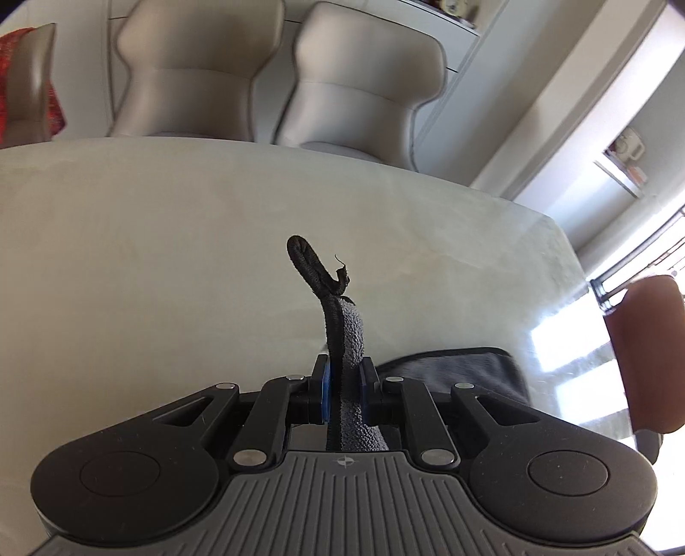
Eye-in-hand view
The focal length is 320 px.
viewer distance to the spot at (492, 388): 12 inches.
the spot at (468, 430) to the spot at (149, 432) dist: 3 inches.
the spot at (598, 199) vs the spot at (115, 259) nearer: The spot at (115, 259).
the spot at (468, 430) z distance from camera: 3 inches.
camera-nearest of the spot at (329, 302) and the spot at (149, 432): The spot at (149, 432).
